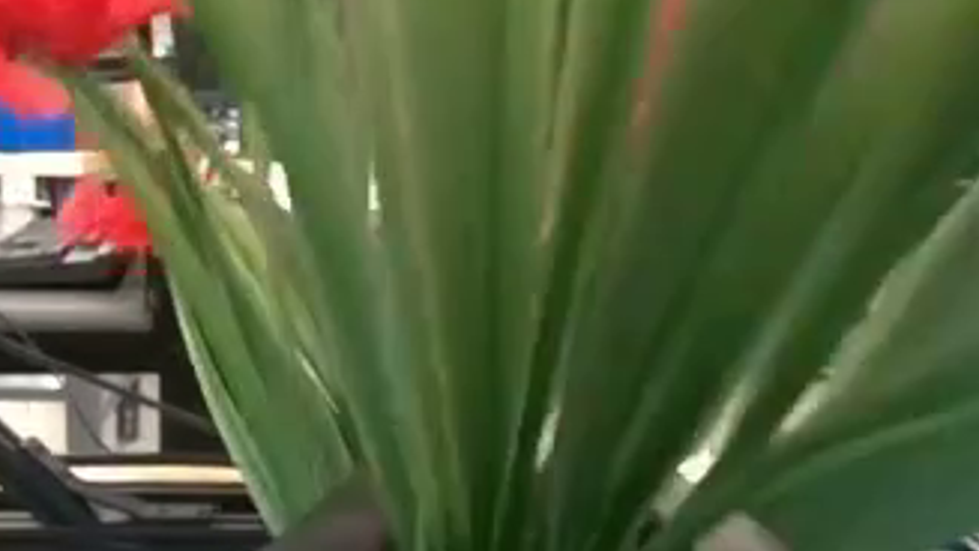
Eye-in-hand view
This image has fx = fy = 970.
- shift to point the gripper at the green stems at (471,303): 1 cm to the left and 3 cm up.
